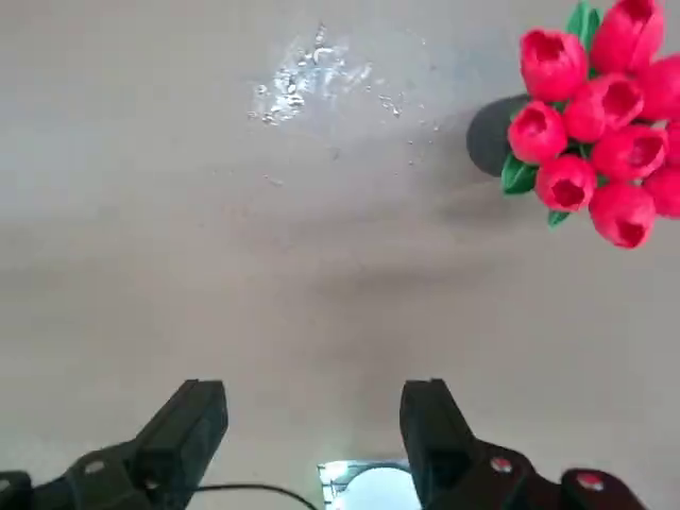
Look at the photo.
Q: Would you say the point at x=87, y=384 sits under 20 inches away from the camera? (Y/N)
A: N
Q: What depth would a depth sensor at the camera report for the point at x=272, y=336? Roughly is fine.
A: 25 inches
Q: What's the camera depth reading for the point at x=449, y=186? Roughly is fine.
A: 22 inches
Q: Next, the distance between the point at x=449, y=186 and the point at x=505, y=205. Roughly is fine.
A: 3 inches
